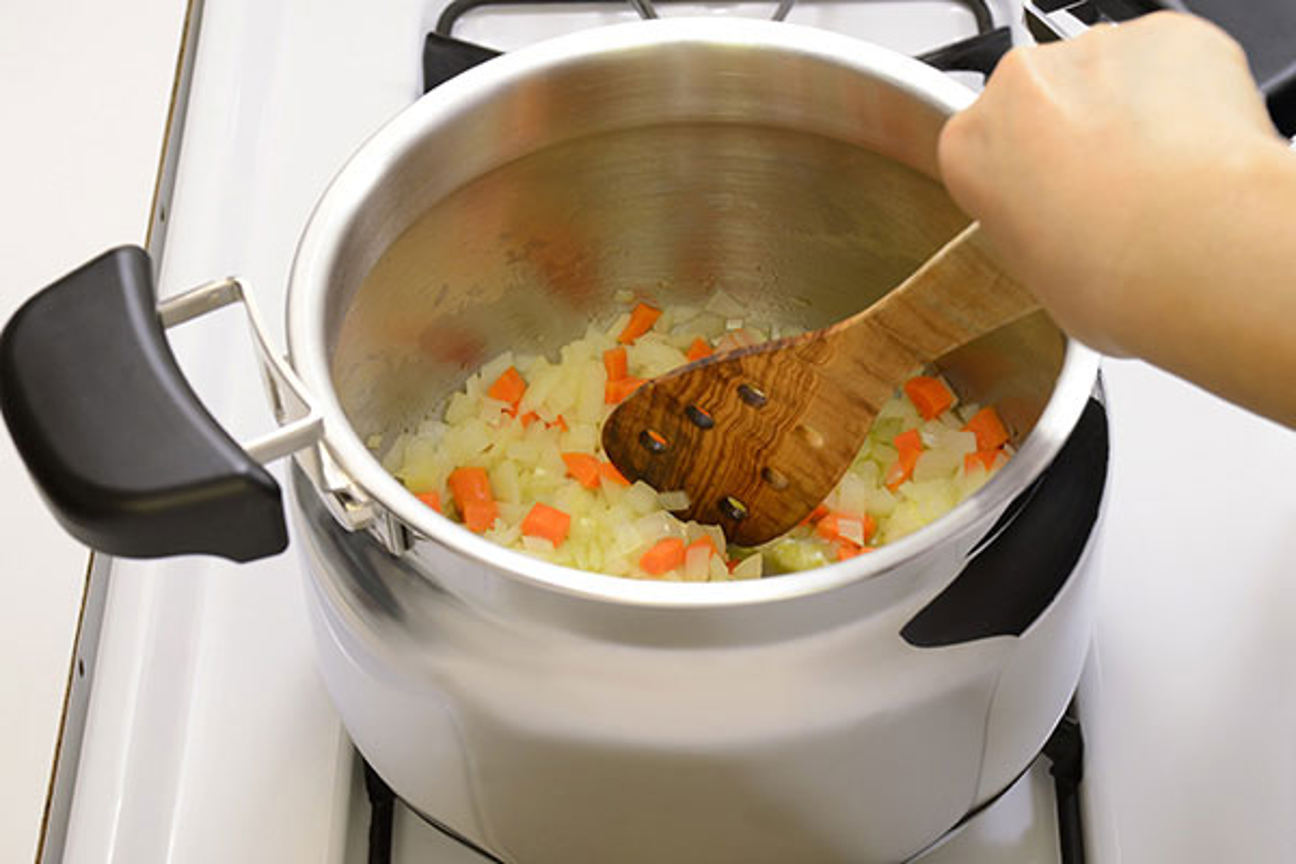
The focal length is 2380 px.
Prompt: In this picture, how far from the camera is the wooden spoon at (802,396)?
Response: 73.4 cm

